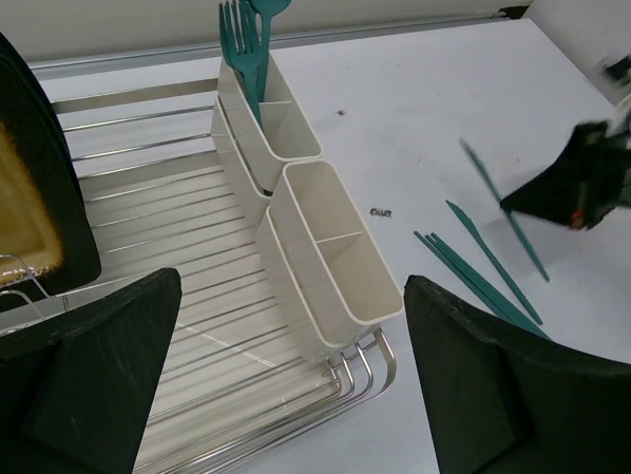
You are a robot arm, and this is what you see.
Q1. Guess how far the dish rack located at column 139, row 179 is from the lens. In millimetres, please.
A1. About 439mm.

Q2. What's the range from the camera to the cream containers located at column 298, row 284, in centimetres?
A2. Maybe 30.1cm.

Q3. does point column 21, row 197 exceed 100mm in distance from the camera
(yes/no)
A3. yes

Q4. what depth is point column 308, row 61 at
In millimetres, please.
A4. Maybe 628mm.

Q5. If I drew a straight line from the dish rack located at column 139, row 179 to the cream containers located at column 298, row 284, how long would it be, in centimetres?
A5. Around 24.3cm.

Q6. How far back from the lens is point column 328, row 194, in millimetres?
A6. That's 316mm.

